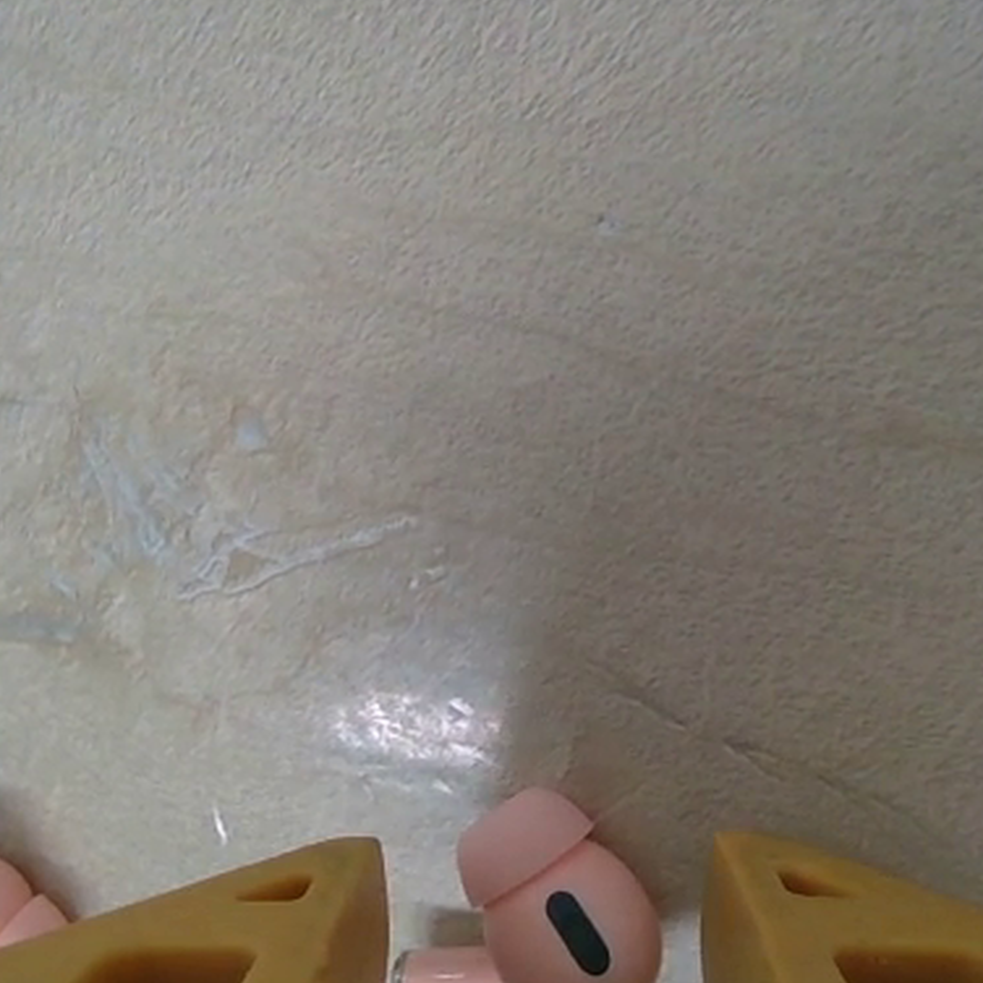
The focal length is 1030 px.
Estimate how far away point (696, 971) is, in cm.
10.0
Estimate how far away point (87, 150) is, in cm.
10.6
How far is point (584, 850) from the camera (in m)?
0.096
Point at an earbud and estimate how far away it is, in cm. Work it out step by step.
Pixel: (558, 926)
Edges: (462, 887), (652, 982)
Apparent span = √((652 - 462)² + (982 - 887)²) = 212 px
Physical span ≈ 1.9 cm
Depth = focal length · physical span / apparent span = 1030 · 1.9 / 212 = 9.2 cm
